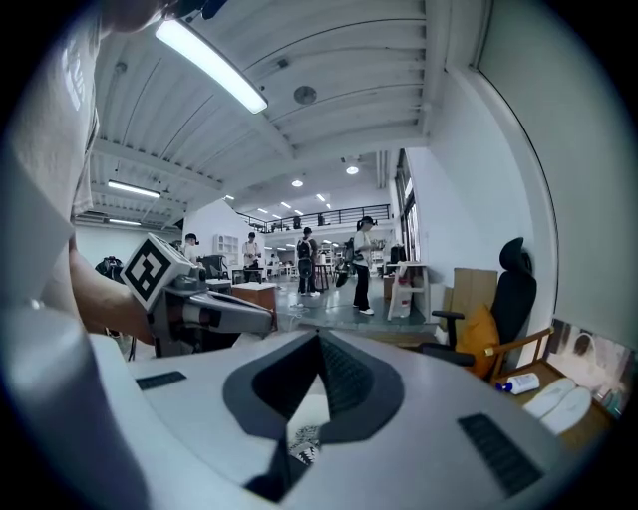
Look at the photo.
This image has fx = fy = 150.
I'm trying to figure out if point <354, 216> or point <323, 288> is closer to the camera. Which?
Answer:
point <323, 288>
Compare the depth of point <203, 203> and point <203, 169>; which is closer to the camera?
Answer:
point <203, 169>
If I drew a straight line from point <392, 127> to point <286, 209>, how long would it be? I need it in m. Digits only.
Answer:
4.39
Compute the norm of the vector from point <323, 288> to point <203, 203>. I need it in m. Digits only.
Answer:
3.83
